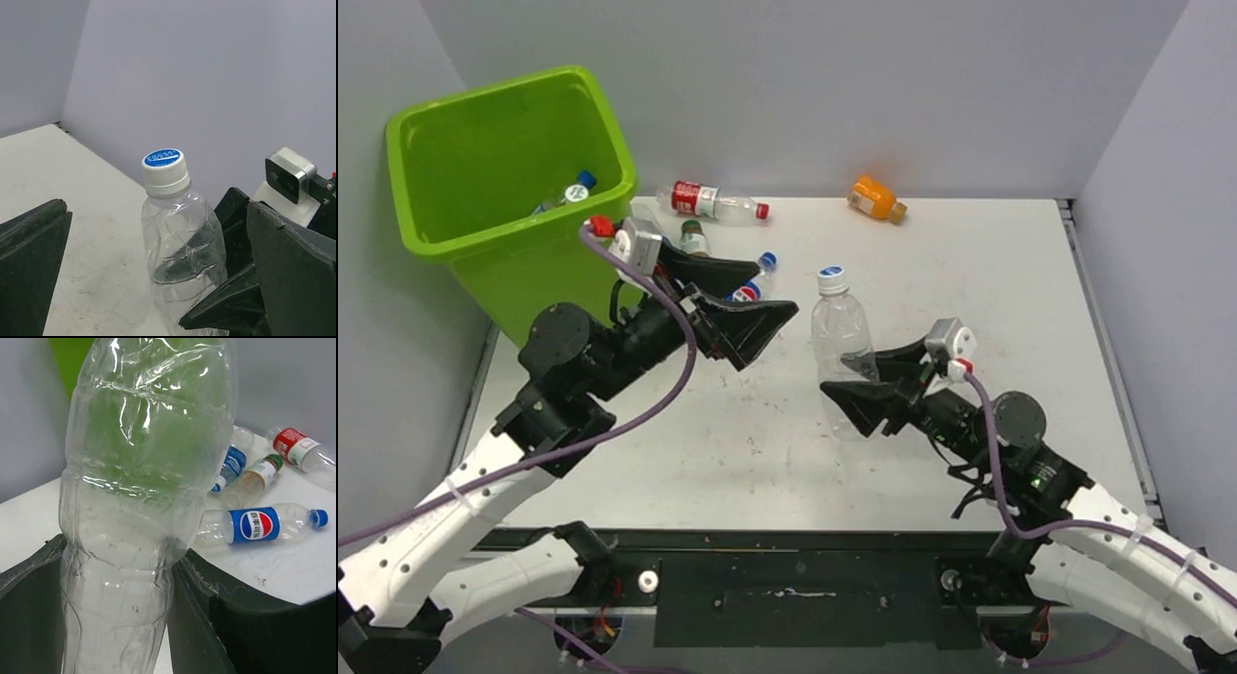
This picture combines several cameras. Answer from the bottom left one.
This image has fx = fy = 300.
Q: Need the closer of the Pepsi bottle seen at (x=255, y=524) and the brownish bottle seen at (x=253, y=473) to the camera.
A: It's the Pepsi bottle.
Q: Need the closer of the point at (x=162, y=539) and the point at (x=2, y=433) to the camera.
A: It's the point at (x=162, y=539).
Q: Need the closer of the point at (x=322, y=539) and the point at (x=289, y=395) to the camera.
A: It's the point at (x=322, y=539).
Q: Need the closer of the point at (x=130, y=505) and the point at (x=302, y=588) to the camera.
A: It's the point at (x=130, y=505).
